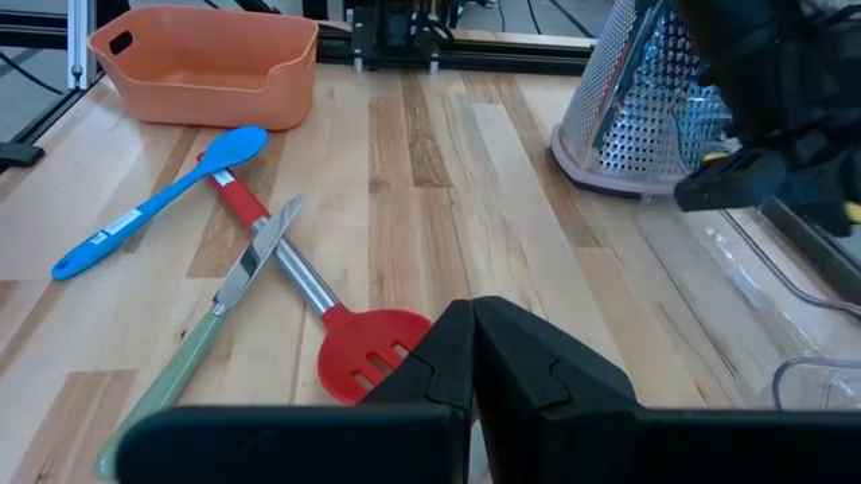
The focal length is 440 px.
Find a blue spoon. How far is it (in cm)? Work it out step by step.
Pixel: (159, 205)
Edges: (51, 271), (261, 129)
Span in the image = √((261 − 51)² + (271 − 129)²) = 254 px
Real span ≈ 20.2 cm
Distance from the camera = focal length × real span / span in the image = 440 × 20.2 / 254 = 35.0 cm
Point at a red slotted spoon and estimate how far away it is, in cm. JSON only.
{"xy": [370, 356], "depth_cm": 27.1}
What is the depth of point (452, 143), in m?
0.49
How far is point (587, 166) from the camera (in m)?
0.44
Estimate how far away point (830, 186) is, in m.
0.27
